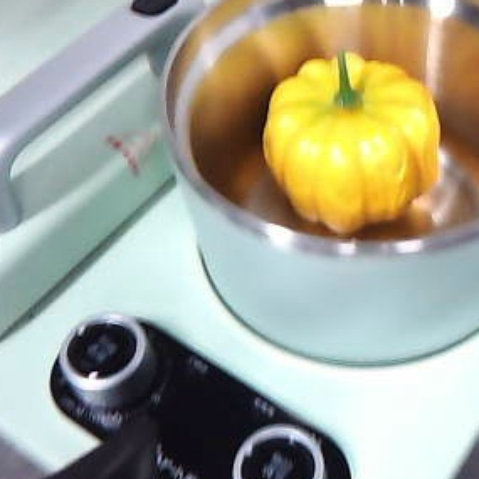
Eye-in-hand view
The pumpkin and the control knobs differ in depth, and the closer of them is the control knobs.
Side to side, the width of the pumpkin is about 0.078 m.
